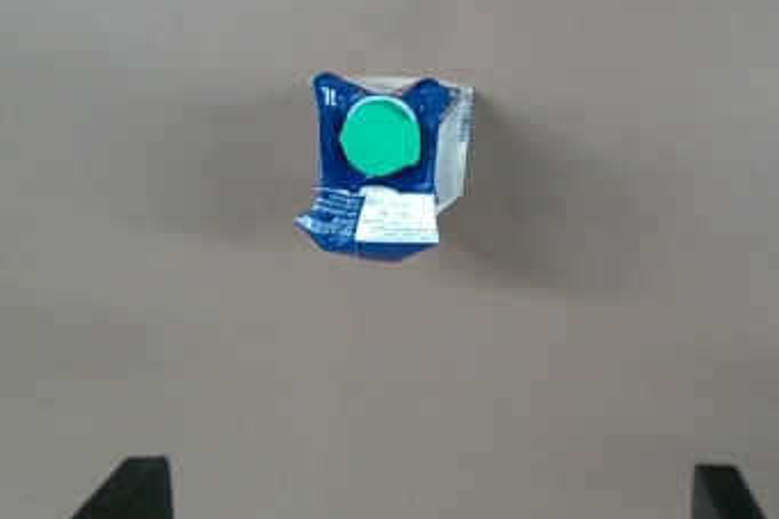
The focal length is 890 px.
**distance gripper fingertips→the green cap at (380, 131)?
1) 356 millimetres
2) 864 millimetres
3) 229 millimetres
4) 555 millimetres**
3) 229 millimetres

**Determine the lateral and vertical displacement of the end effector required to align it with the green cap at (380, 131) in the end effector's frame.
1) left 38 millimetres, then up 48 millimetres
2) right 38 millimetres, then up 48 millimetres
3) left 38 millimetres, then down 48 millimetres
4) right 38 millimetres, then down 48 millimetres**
1) left 38 millimetres, then up 48 millimetres

